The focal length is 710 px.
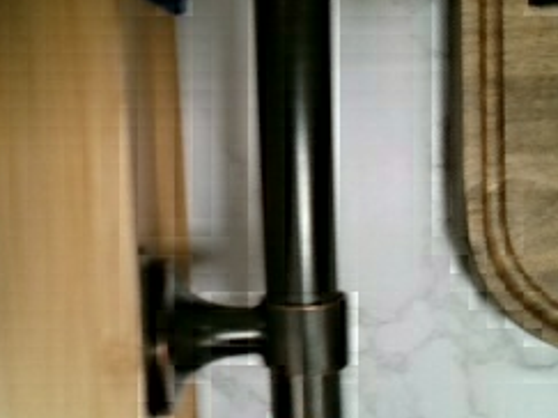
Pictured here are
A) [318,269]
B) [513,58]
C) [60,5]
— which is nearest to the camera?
[60,5]

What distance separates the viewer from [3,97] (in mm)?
148

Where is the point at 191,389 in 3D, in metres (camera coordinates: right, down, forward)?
(-0.035, 0.072, 0.285)

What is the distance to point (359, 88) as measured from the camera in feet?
0.917

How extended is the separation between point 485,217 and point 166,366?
0.141 meters

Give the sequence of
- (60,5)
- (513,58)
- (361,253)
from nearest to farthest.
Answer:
(60,5) → (513,58) → (361,253)

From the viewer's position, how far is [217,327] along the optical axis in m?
0.197

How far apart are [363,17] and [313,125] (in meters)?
0.102

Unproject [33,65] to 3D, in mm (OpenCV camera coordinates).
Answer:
(-53, -31, 148)

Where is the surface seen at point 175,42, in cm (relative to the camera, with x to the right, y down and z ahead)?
(-4.0, -6.5, 27.1)

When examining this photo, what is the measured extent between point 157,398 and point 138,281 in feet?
0.153

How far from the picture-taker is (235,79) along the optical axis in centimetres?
27.7

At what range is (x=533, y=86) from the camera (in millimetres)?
267

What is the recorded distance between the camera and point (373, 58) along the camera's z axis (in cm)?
27.8

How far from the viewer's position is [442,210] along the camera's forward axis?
28.6 centimetres

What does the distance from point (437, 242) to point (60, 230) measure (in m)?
0.175

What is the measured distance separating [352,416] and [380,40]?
0.496 feet

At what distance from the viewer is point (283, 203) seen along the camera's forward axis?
0.194 m

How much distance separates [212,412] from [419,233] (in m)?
0.111

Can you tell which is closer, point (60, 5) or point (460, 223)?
point (60, 5)

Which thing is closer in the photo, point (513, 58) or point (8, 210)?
point (8, 210)

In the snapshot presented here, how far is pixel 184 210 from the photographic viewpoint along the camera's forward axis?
0.910 feet

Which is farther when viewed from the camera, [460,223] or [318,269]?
[460,223]
